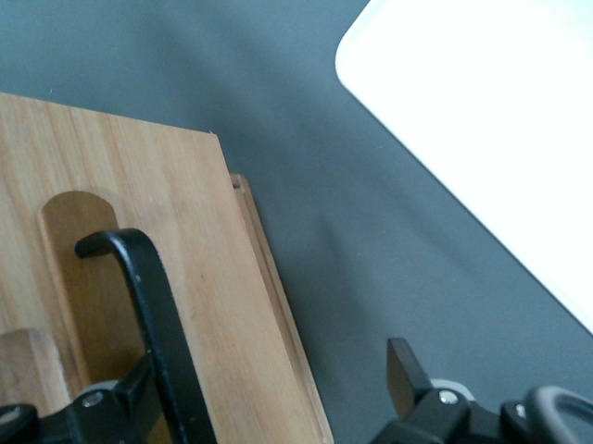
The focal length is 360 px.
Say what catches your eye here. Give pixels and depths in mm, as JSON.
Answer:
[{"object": "handle", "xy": [149, 278], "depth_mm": 122}]

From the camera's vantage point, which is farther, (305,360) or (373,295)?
(305,360)

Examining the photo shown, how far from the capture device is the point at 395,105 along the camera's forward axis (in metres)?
0.340

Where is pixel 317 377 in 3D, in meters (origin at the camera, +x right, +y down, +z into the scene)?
(0.020, 0.183, 0.418)

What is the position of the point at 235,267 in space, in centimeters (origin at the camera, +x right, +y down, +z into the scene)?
(-4.3, 3.0, 23.6)

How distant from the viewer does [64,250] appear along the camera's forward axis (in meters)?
0.149

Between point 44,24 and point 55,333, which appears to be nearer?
point 55,333

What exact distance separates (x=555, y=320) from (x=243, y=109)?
38.3 cm

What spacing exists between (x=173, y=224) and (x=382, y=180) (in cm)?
21.8

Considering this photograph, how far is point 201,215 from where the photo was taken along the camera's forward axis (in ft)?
0.756

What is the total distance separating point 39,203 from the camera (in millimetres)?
157

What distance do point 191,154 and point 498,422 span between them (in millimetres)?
222

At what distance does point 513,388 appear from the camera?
317 millimetres

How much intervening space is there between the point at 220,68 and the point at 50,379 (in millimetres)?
395

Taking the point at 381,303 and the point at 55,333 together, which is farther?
the point at 381,303

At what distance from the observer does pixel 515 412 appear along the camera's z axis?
0.300ft

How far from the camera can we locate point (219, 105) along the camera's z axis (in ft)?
1.471

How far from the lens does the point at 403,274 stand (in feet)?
1.168
